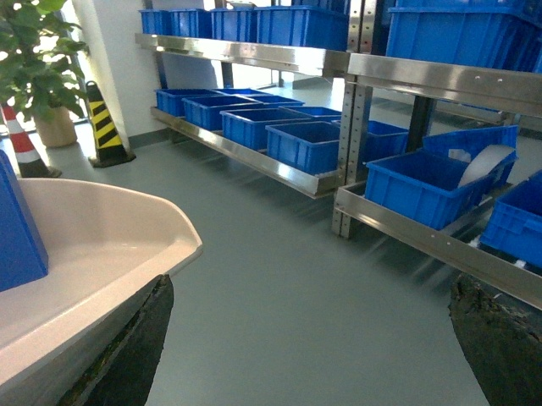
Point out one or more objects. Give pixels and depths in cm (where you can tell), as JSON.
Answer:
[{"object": "striped cone", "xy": [106, 126]}, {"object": "steel shelves", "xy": [440, 85], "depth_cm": 100.0}, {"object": "plant", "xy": [34, 76]}]

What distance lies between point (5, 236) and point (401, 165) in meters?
1.36

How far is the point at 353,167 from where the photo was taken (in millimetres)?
1573

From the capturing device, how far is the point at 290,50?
1489 mm

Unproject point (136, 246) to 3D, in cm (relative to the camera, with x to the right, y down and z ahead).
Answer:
(-10.3, 2.8, 24.7)

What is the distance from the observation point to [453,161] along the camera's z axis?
4.495 ft

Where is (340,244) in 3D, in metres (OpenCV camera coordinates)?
(0.329, 0.185, 1.789)

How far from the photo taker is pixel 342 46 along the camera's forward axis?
5.098ft

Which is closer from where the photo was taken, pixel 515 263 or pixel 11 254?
pixel 11 254

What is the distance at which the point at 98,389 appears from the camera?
2.67 inches

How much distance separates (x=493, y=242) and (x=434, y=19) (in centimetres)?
72.3

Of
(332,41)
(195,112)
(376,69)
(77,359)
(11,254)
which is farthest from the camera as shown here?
(195,112)

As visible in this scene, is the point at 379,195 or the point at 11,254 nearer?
the point at 11,254

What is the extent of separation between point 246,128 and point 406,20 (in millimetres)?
1120

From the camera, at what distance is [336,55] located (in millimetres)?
1343

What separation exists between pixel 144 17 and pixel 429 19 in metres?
2.33

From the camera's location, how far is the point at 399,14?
113.4cm

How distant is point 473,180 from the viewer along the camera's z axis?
1121mm
